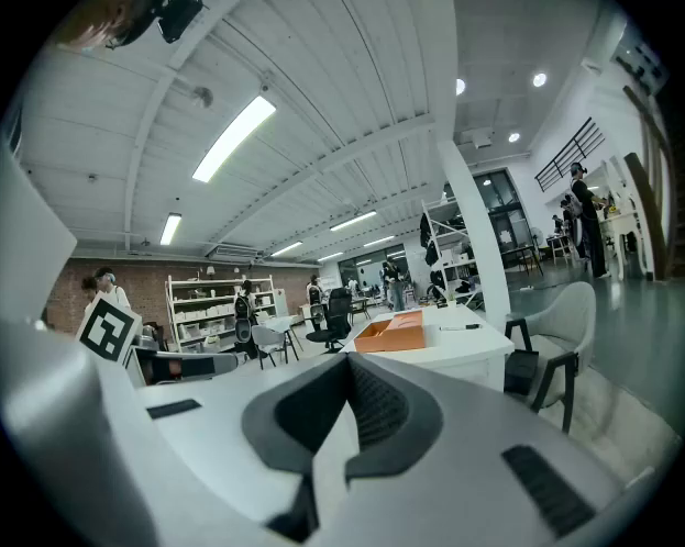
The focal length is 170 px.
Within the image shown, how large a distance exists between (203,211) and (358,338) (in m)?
3.72

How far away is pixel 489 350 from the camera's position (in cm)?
34.0

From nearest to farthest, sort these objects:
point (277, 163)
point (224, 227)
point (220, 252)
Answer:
point (277, 163) < point (224, 227) < point (220, 252)

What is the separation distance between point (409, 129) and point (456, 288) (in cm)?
227.8

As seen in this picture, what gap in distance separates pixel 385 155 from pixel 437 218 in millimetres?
1364

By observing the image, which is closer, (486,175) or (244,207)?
(244,207)

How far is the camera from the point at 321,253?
5301 mm

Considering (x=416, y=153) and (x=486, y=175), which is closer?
(x=416, y=153)

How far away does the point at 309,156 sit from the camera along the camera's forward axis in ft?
6.96

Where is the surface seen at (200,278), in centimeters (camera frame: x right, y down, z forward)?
(-377.7, 13.5, 369.0)

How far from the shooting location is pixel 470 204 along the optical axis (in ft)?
5.43

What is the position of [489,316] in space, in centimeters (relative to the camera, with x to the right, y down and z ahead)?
(183.1, 54.8, 161.7)

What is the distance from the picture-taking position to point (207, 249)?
3928 millimetres

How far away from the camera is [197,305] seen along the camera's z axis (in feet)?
11.76

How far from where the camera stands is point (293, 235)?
4.93m

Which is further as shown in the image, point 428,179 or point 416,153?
point 428,179

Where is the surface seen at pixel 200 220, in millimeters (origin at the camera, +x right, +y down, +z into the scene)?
(-3007, -1118, 2838)

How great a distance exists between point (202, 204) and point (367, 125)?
3041 millimetres

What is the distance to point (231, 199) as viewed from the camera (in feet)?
8.46

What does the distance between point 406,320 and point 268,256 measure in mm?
5134

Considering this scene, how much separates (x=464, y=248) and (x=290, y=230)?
651.2 cm

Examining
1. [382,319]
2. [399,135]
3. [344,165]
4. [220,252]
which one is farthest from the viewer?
[220,252]

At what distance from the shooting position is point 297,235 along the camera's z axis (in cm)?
486.8
